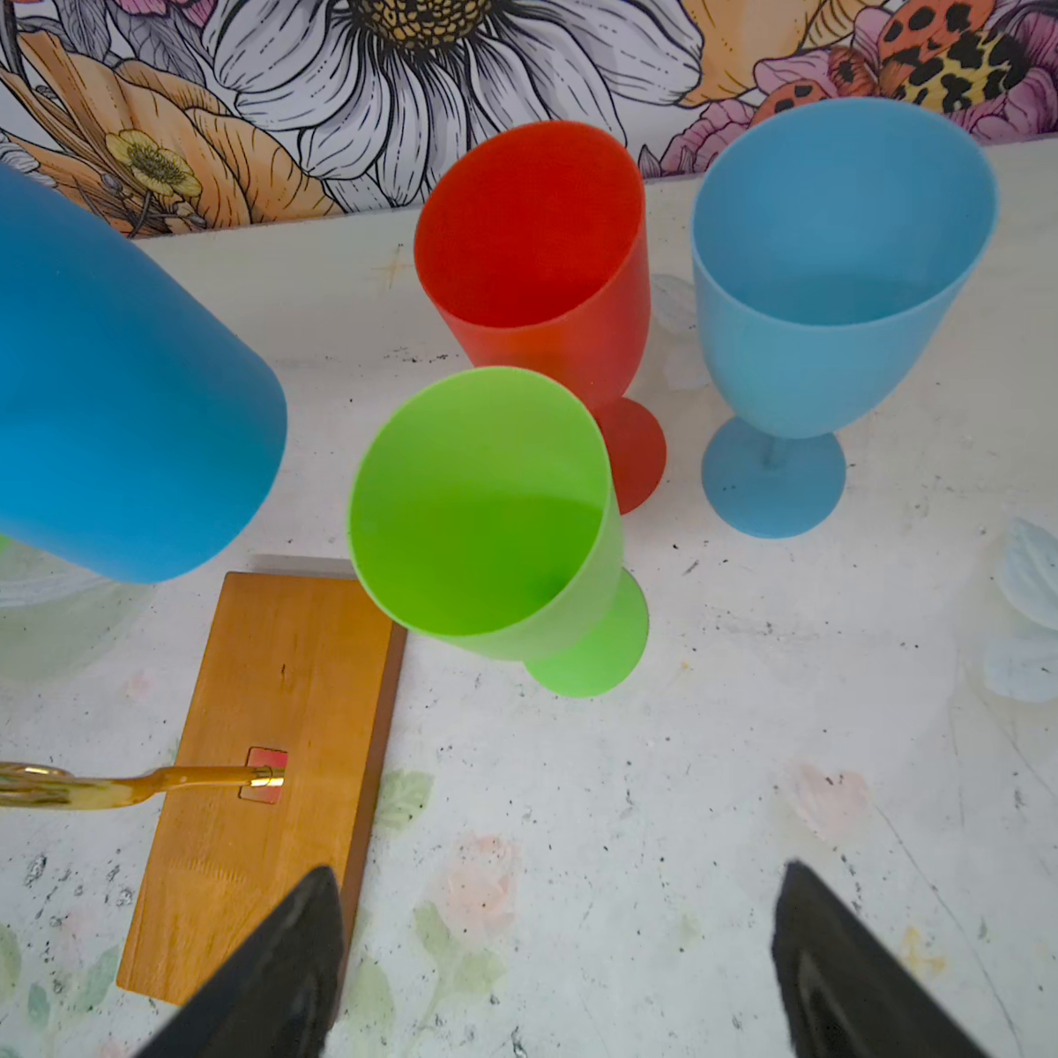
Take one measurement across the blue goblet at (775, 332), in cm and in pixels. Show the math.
Physical span ≈ 17.7 cm
Endpoints: (703, 457), (907, 105)
Apparent span = √((907 − 703)² + (457 − 105)²) = 407 px
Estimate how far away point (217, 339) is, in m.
0.168
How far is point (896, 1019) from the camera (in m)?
0.063
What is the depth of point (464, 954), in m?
0.294
